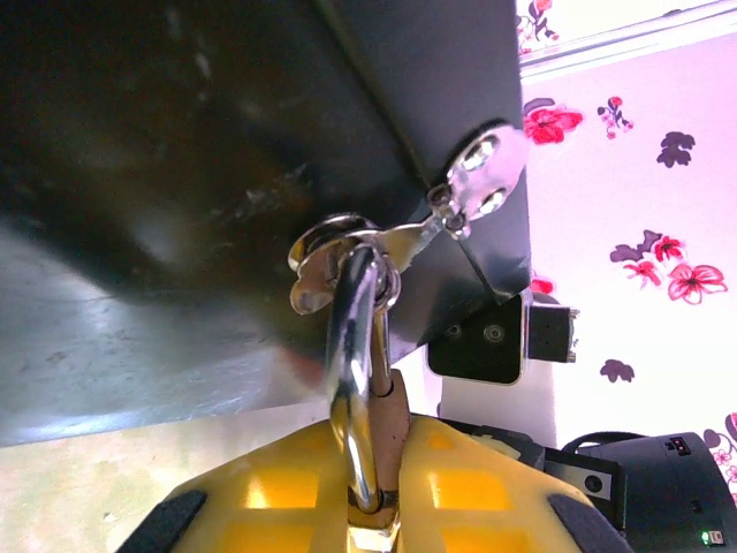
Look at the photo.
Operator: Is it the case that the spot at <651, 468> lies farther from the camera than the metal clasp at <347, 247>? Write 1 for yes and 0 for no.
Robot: 1
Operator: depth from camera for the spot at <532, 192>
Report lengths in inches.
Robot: 28.2 in.
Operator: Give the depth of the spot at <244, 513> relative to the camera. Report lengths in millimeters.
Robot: 61 mm.
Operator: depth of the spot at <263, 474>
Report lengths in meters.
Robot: 0.071 m.
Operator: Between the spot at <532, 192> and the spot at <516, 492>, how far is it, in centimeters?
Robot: 71.2 cm.
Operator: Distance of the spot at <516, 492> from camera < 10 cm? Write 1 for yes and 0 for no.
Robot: 1
